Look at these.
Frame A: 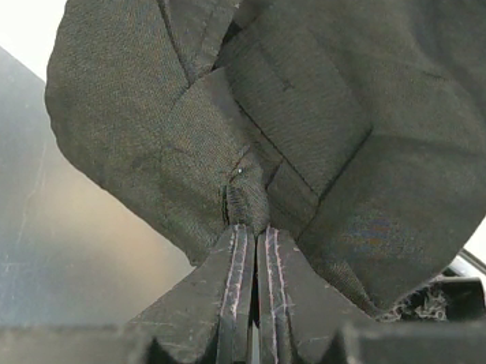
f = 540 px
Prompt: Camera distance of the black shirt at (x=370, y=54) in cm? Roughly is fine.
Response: 26

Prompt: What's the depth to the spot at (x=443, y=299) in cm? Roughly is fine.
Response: 25

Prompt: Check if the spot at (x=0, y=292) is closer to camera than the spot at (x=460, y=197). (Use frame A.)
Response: no

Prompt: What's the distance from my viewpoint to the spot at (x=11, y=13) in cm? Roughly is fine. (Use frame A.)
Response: 44

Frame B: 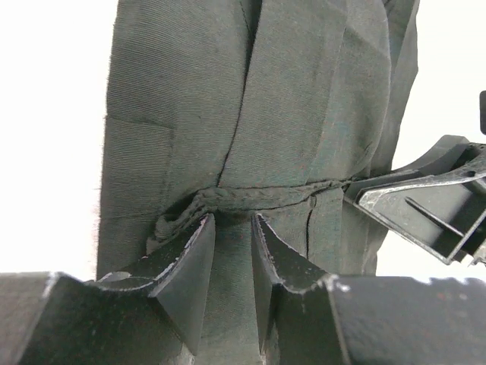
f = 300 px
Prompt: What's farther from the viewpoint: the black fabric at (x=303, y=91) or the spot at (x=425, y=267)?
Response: spot at (x=425, y=267)

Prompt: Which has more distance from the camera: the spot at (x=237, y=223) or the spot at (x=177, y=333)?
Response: spot at (x=237, y=223)

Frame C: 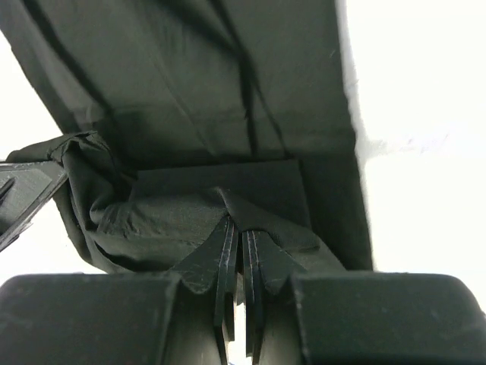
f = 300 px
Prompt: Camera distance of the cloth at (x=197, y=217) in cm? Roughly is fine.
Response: 16

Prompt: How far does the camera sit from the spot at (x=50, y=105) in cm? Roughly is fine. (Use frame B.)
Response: 10

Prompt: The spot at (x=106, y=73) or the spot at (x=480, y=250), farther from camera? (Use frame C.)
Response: spot at (x=106, y=73)

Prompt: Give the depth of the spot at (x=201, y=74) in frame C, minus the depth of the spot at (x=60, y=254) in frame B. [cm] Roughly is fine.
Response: 6

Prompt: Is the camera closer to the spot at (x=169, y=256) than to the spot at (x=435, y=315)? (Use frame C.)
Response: no

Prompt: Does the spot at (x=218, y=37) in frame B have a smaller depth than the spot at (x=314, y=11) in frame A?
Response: yes

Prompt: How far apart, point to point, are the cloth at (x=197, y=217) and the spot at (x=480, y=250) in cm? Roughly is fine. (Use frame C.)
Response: 14

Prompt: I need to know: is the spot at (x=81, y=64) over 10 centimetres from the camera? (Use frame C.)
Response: yes

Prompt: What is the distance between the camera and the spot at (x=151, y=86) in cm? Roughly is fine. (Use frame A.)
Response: 16

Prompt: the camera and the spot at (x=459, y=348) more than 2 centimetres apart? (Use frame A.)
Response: yes

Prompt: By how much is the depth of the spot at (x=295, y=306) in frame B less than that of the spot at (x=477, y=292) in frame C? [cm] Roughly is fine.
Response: 11

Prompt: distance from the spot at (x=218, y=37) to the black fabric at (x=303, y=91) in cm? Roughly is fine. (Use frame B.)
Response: 6

